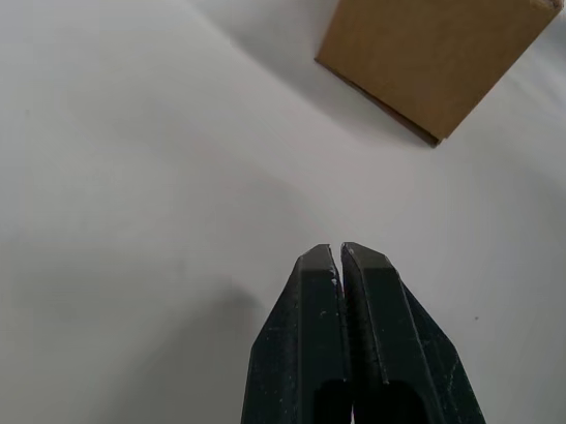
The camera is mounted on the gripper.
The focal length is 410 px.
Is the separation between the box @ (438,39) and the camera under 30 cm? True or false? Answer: true
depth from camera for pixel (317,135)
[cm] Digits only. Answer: 15.3
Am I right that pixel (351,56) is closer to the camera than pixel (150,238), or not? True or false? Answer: false
